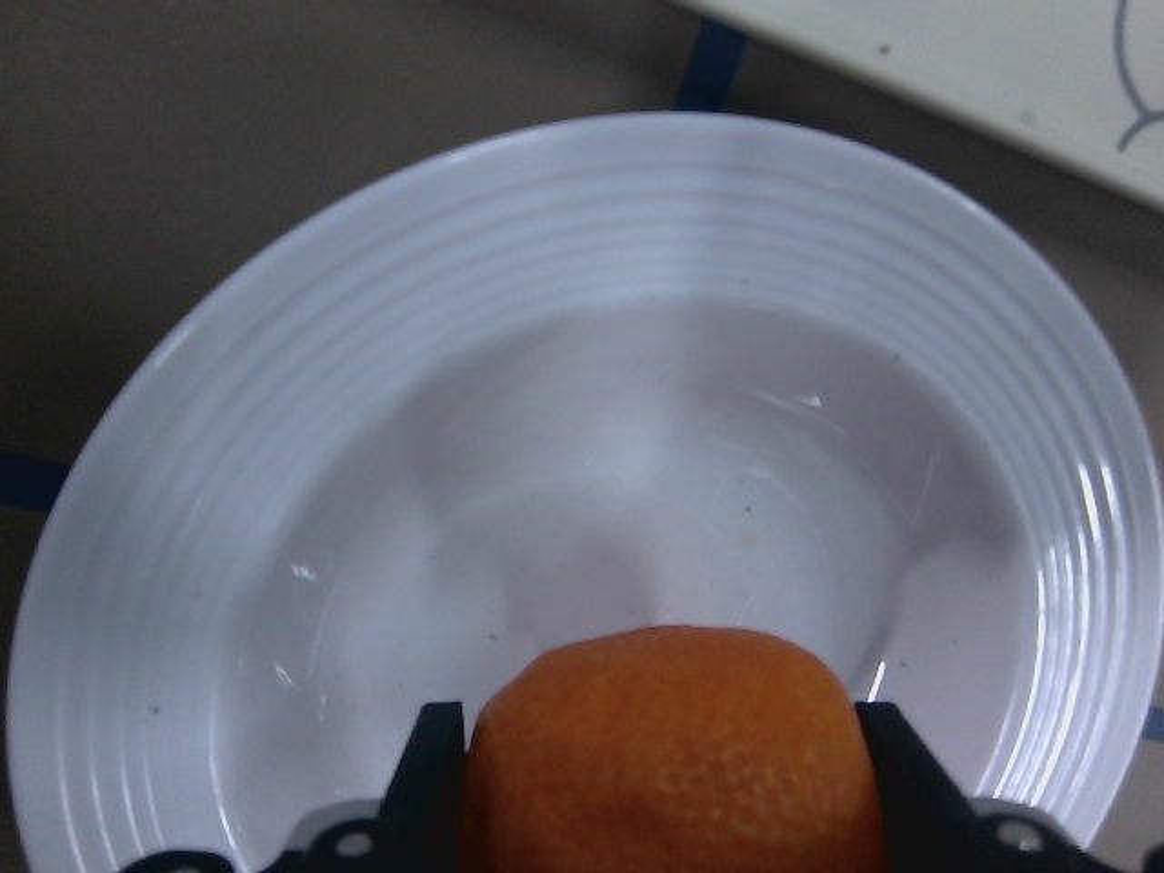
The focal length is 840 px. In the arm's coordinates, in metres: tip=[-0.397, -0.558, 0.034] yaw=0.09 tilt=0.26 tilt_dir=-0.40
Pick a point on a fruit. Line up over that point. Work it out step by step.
Fruit: at (664, 753)
Spot straight below the gripper: (612, 667)
Offset right in the picture: about -0.008 m, after correcting for the viewing angle (in raw pixels, the point is right of the landing spot)
Offset up in the picture: about 0.021 m, after correcting for the viewing angle (in raw pixels, the point is below the landing spot)
Picture right, in the arm's axes = (cos(yaw), sin(yaw)) = (cos(0.09), sin(0.09)) = (0.996, 0.090)
Picture up, in the arm's axes = (-sin(yaw), cos(yaw)) = (-0.090, 0.996)
Move = offset right * picture right + offset up * picture up = -0.008 * (0.996, 0.090) + 0.021 * (-0.090, 0.996) = (-0.010, 0.020) m
New position = tip + move = (-0.397, -0.558) + (-0.010, 0.020) = (-0.407, -0.538) m
Length of the move = sqrt((-0.010)^2 + 0.020^2) = 0.022 m
Lined up already (within 0.02 m)? 0.022 >= 0.02, so no
